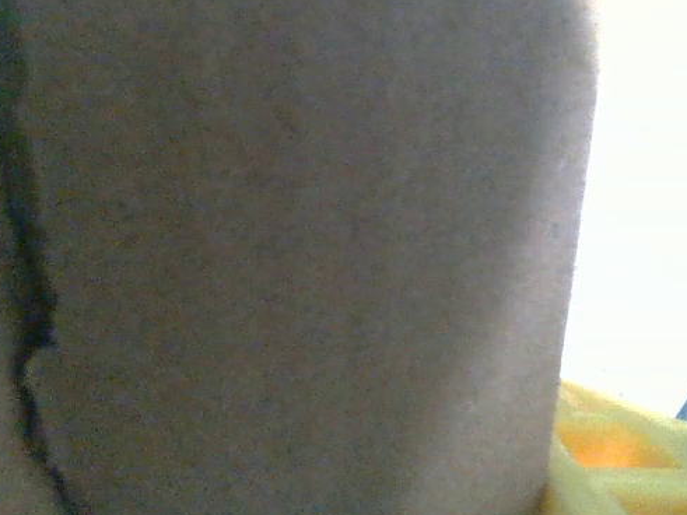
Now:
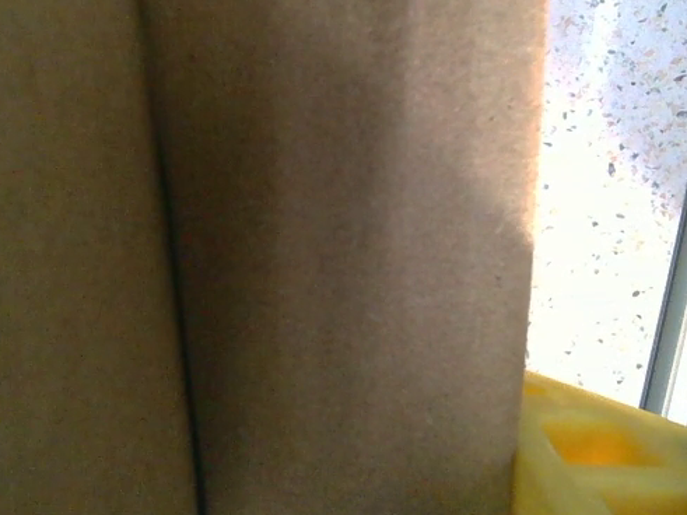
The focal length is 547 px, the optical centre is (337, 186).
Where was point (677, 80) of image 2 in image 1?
out of view
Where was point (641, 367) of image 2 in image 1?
out of view
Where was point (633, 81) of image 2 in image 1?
out of view
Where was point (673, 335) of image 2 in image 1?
out of view
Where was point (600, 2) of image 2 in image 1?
out of view
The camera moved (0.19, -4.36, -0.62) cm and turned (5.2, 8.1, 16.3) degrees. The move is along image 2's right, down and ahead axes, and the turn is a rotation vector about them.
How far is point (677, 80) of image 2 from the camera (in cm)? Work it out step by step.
In image 1: out of view, so can't triangulate
Depth by eye ≈ 20.6 cm
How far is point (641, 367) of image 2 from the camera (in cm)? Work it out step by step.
In image 1: out of view, so can't triangulate
Depth by eye ≈ 22.9 cm
